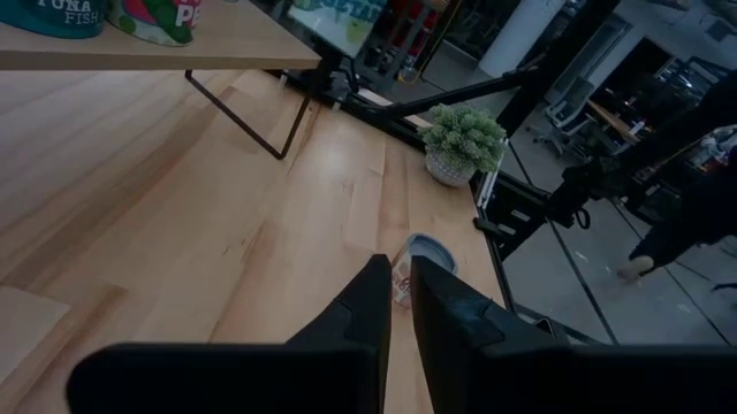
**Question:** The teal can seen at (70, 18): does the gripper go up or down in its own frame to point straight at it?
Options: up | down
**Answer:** up

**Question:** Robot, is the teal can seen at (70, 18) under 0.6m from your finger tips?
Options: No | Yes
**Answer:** Yes

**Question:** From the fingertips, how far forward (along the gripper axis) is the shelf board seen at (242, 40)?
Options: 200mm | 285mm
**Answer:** 285mm

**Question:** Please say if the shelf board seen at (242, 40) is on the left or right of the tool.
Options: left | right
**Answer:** left

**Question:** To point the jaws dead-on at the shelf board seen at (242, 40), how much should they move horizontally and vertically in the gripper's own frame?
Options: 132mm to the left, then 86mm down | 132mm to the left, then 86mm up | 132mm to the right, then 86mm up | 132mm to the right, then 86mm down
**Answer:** 132mm to the left, then 86mm up

